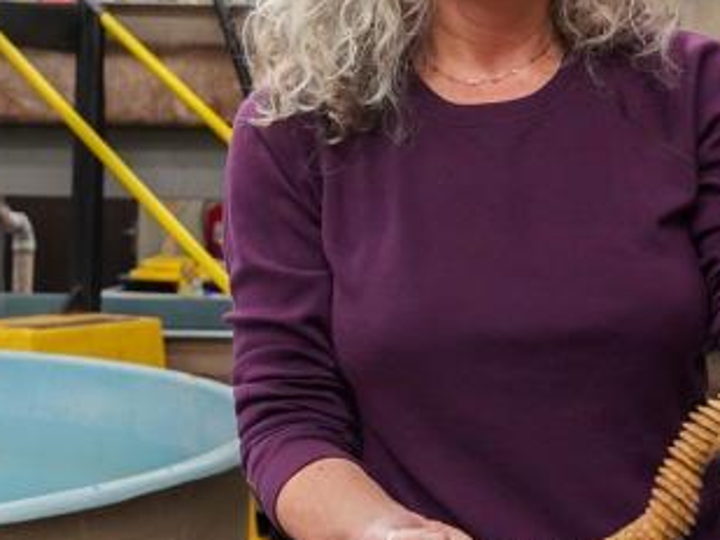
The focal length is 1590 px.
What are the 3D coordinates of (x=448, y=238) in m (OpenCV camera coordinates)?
(0.05, -0.02, 0.93)

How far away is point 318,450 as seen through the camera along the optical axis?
0.93m

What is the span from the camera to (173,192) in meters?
3.14

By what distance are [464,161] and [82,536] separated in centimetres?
66

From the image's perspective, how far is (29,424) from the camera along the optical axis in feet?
7.22

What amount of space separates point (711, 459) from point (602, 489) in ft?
0.24

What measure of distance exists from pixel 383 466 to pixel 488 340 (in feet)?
0.36

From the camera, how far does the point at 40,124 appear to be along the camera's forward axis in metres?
3.13

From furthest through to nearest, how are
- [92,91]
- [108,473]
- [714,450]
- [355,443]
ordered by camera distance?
[92,91] > [108,473] > [355,443] > [714,450]

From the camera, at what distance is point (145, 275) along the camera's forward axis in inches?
214

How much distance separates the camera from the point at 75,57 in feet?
9.78

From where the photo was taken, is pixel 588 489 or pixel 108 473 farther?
pixel 108 473

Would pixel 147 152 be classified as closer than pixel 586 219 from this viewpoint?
No

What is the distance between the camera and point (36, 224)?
8182mm

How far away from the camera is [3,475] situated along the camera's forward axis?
222 centimetres

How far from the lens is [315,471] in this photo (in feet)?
2.99

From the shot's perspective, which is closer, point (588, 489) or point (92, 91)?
point (588, 489)

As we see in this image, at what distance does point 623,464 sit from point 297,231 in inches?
9.6

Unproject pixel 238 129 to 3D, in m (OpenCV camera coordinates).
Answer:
(-0.08, -0.09, 1.01)

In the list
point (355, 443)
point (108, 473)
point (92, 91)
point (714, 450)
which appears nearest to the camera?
point (714, 450)

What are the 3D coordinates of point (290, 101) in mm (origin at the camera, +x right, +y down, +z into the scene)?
(-43, -105, 985)

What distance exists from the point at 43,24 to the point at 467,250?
2132mm

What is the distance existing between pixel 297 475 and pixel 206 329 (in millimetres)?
2995
